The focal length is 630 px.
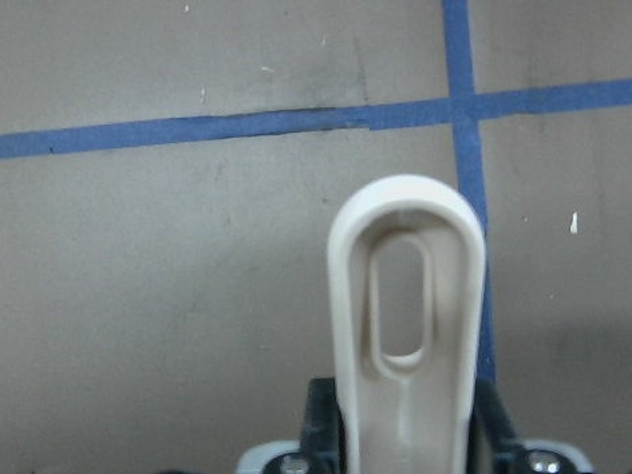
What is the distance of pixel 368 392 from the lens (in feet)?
0.500

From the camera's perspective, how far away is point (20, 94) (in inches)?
10.63

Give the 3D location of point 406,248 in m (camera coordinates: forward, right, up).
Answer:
(0.245, 0.036, -0.004)

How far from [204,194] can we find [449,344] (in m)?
0.145

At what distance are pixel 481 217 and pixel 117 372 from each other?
0.533 feet

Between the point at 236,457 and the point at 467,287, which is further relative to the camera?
the point at 236,457

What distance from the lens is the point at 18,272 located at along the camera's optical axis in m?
0.271

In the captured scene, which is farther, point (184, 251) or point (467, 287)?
point (184, 251)

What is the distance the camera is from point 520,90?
0.787 feet

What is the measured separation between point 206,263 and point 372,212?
143 mm

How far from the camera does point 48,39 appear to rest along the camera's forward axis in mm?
268

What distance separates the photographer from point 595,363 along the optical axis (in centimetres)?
23.6

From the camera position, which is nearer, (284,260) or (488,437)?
(488,437)

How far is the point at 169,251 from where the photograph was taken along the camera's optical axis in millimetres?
261

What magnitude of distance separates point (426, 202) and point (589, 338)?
142 mm

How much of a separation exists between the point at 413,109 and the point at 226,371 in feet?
0.426

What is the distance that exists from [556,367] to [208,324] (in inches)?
5.54

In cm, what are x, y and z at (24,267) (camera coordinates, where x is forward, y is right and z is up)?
(27.1, -12.2, -1.3)

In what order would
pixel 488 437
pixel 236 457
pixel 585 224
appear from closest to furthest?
pixel 488 437 < pixel 585 224 < pixel 236 457

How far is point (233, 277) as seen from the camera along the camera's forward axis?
25.8 cm

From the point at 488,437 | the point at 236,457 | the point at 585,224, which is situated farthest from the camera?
the point at 236,457

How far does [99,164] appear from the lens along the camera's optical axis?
0.871ft

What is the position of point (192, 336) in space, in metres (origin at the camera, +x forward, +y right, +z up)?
(0.260, -0.051, -0.041)
